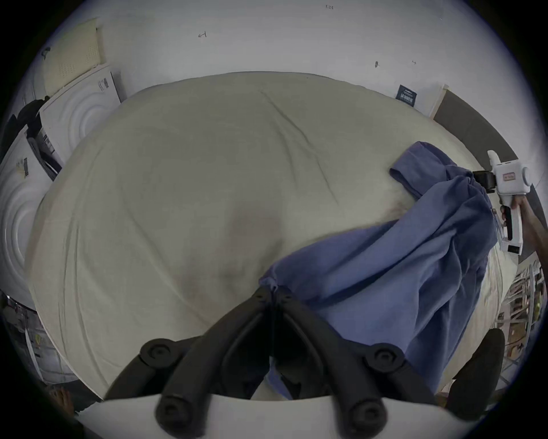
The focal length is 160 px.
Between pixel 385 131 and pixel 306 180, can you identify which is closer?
pixel 306 180

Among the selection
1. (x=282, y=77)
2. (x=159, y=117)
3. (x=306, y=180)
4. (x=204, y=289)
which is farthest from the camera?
(x=282, y=77)

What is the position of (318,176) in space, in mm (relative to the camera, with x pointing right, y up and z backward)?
(51, 50, -176)

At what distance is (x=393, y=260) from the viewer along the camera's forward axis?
135mm

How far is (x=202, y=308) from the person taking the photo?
0.11 m

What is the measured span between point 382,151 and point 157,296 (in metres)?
0.36

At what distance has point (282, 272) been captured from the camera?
12.6cm

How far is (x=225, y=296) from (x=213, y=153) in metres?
0.17

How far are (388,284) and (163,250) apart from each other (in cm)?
22.1

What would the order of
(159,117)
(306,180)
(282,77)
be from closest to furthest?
(306,180), (159,117), (282,77)

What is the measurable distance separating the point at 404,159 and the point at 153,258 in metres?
0.37

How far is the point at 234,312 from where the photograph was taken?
7.6 cm

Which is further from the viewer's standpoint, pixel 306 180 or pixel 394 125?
pixel 394 125

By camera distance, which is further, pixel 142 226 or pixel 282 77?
pixel 282 77

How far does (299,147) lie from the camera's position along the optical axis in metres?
0.20

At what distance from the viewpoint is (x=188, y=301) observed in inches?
4.29

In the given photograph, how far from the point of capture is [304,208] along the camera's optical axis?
6.08 inches

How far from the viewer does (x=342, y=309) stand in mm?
124

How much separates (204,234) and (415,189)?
28.3 cm

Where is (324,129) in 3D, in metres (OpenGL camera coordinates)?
(0.083, 0.150, -0.234)

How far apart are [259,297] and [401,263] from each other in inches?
6.20

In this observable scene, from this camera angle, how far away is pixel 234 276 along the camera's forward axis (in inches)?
4.84

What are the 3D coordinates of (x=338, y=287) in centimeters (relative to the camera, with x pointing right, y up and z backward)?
(5.7, -6.0, -13.0)
